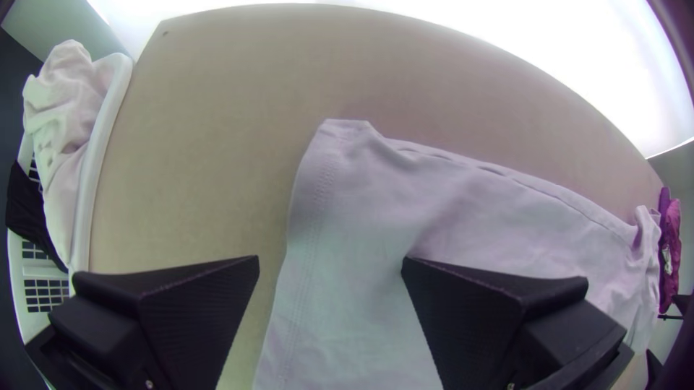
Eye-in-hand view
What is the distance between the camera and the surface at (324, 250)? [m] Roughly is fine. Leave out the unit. 0.13
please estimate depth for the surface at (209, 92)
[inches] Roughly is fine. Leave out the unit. 6
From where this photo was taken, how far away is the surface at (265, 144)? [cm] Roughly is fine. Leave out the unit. 16
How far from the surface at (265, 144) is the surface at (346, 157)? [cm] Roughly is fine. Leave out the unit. 5
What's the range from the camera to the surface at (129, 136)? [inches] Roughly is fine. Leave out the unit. 6
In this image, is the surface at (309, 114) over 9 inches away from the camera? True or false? False.
